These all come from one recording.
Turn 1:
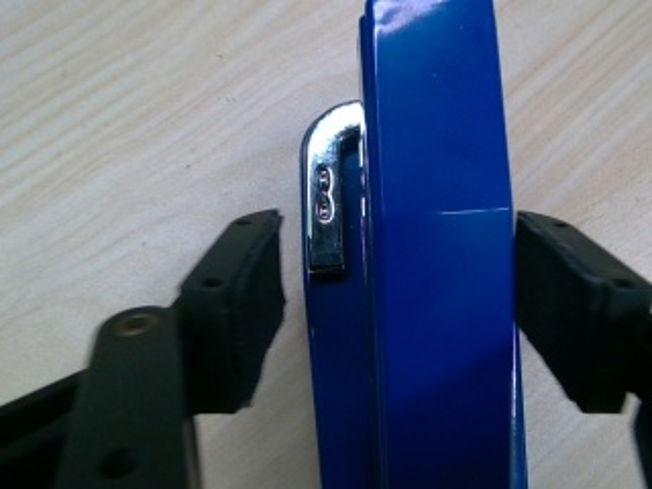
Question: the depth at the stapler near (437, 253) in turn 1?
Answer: 3.2 inches.

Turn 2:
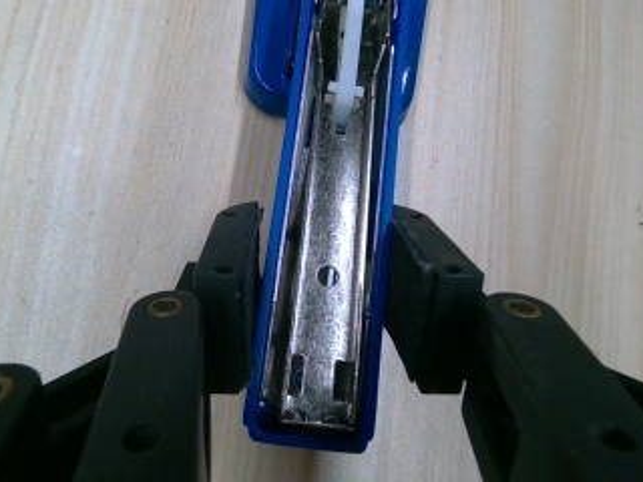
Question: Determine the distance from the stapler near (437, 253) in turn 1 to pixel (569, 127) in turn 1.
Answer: 3.3 inches.

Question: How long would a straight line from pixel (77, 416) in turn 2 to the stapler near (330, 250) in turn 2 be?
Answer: 2.0 inches.

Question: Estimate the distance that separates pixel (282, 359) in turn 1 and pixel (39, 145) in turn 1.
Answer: 3.9 inches.

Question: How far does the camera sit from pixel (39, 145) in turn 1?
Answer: 5.6 inches.

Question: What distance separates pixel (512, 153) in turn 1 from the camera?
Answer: 5.2 inches.

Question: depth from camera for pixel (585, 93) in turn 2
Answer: 5.9 inches.

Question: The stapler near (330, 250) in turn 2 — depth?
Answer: 3.3 inches.

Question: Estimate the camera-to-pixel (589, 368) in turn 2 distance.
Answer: 2.3 inches.

